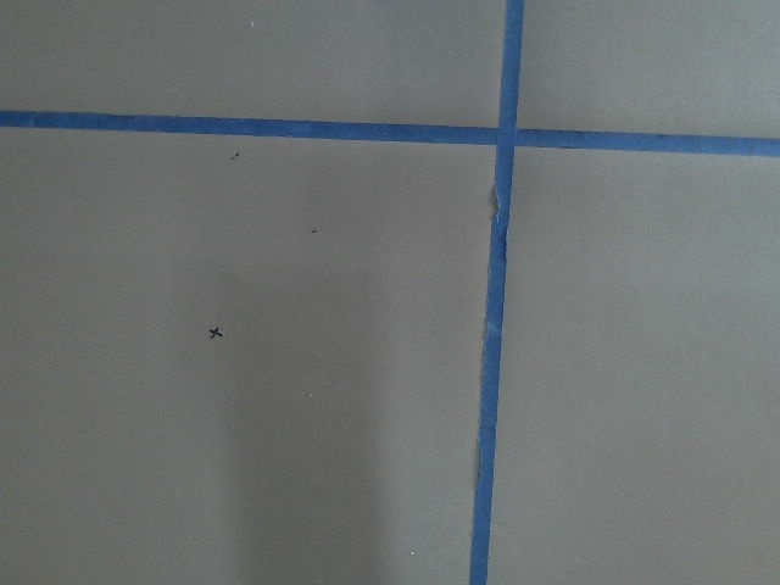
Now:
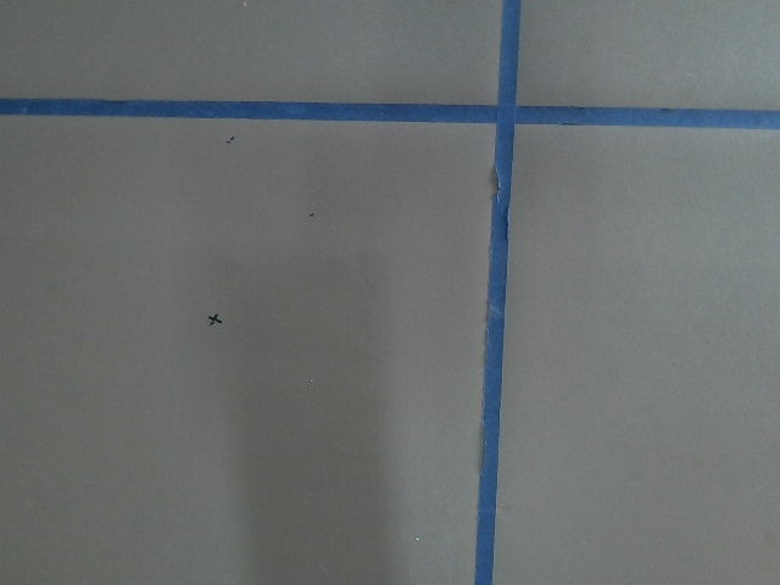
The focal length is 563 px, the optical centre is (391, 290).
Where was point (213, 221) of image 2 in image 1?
[216, 235]
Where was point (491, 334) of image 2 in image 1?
[488, 352]
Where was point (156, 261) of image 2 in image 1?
[159, 274]
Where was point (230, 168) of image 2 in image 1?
[234, 184]
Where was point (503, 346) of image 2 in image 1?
[500, 364]
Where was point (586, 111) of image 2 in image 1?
[585, 135]
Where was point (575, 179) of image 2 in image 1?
[573, 202]
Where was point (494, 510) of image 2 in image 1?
[488, 525]
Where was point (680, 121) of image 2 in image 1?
[676, 147]
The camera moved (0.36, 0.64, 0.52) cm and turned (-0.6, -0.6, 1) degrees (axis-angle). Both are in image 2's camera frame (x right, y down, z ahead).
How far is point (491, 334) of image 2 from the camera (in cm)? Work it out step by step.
In image 1: (488, 352)
Lens distortion: small
Without the rotation = (488, 352) rotated by (0.6, 0.6, -1) degrees = (495, 344)
Shift in y = 344 − 334 = 10 px
Pixels from centre = 344 − 290 = 54 px
Depth = (focal length × move down − pixels from centre × move ahead) ÷ shift = (563 × 0.64 − 54 × 0.52) ÷ 10 = (360.32 − 28.08) ÷ 10 = 332.24 ÷ 10 = 33.2 cm
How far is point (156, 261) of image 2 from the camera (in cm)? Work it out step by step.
In image 1: (159, 274)
Lens distortion: small
Without the rotation = (159, 274) rotated by (0.6, 0.6, -1) degrees = (166, 272)
Shift in y = 272 − 261 = 11 px
Pixels from centre = 272 − 290 = -18 px
Depth = (focal length × move down − pixels from centre × move ahead) ÷ shift = (563 × 0.64 − (-18) × 0.52) ÷ 11 = (360.32 − (-9.36)) ÷ 11 = 369.68 ÷ 11 = 33.6 cm
